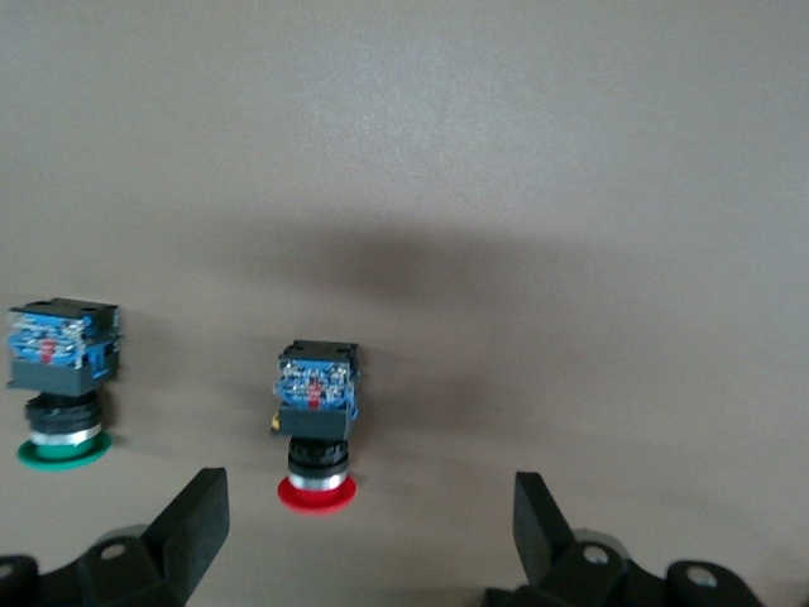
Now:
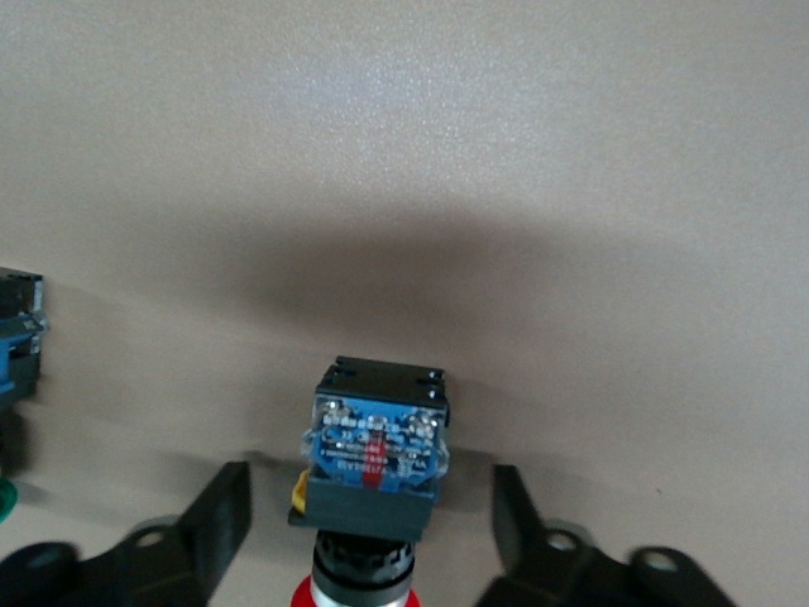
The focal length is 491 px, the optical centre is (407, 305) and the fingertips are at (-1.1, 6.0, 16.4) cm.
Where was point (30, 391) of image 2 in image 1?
[113, 375]
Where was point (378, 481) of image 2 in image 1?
[317, 405]
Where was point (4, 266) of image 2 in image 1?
[95, 301]
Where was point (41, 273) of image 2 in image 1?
[116, 304]
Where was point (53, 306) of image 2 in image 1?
[125, 322]
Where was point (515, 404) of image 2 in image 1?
[401, 360]
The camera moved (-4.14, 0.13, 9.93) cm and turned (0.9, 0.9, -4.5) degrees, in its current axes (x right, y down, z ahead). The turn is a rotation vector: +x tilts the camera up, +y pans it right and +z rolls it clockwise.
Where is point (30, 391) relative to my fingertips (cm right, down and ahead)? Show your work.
In image 1: (113, 375)
Lens distortion: small
Corrected for the turn = (113, 375) rotated by (-0.9, -0.9, 4.5) degrees = (97, 360)
Parallax in x = 97 - 30 = 67 px
Pixels from centre = 97 - 407 = -310 px
Depth = (focal length * move right - pixels from centre * move ahead) / parallax = (491 * (-4.14) - (-310) * 9.93) / 67 = (-2032.74 - (-3078.3)) / 67 = 1045.56 / 67 = 15.6 cm
Right of the camera ≈ -12.1 cm
Down from the camera ≈ 2.8 cm
From the fingertips = (right, down, depth) - fingertips = (-12.1, 2.8, 15.6) - (-1.1, 6.0, 16.4) = (-11.0, -3.2, -0.8) cm
If I closed now, would that point be between the fingertips? no
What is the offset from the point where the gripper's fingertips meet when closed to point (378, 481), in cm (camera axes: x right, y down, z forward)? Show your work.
In image 1: (317, 405)
Lens distortion: small
Corrected for the turn = (317, 405) rotated by (-0.9, -0.9, 4.5) degrees = (301, 406)
Parallax in x = 301 - 378 = -77 px
Pixels from centre = 301 - 407 = -106 px
Depth = (focal length * move right - pixels from centre * move ahead) / parallax = (491 * (-4.14) - (-106) * 9.93) / (-77) = (-2032.74 - (-1052.58)) / (-77) = -980.16 / (-77) = 12.7 cm
Right of the camera = (x - centre x) * depth / focal length = (378 - 407) * 12.7 / 491 = -0.8 cm
Down from the camera = (y - centre y) * depth / focal length = (481 - 305) * 12.7 / 491 = 4.6 cm
From the fingertips = (right, down, depth) - fingertips = (-0.8, 4.6, 12.7) - (-1.1, 6.0, 16.4) = (0.3, -1.4, -3.7) cm
If I closed now, would that point be between the fingertips? no
